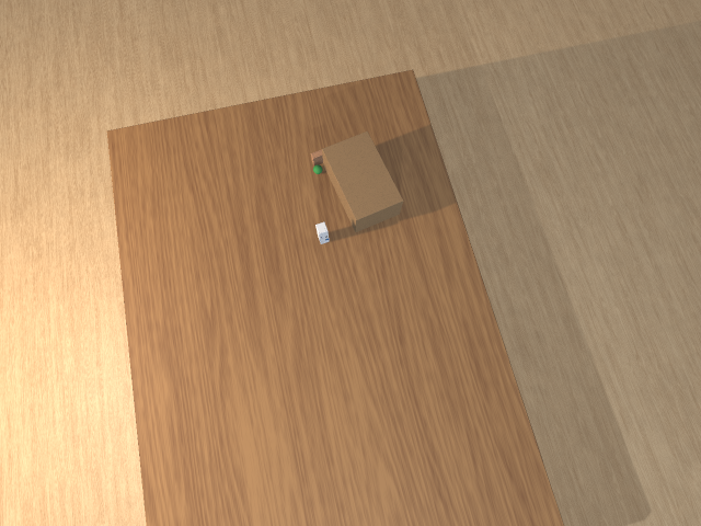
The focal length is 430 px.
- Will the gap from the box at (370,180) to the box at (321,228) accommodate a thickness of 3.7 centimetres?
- yes
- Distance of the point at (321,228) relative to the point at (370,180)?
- 17.3 centimetres
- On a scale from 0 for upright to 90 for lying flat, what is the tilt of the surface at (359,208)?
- 90 degrees
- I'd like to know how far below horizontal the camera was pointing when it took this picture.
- 74 degrees
